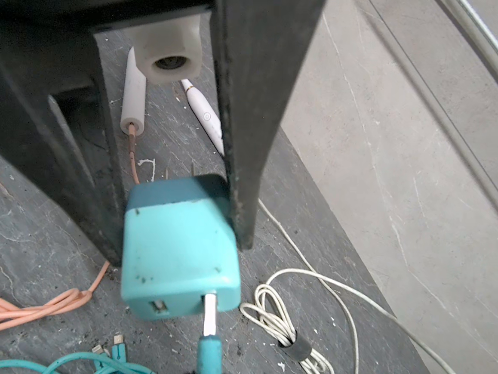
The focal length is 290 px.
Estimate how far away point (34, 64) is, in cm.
7.1
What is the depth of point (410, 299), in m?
0.566
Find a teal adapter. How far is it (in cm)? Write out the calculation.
Pixel: (181, 264)
Opposite edges: (168, 180), (184, 315)
Size in pixels = √((184 − 168)² + (315 − 180)²) = 136 px
Actual size ≈ 4.8 cm
Depth = focal length × actual size ÷ size in pixels = 290 × 4.8 ÷ 136 = 10.2 cm
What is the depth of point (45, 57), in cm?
7.6
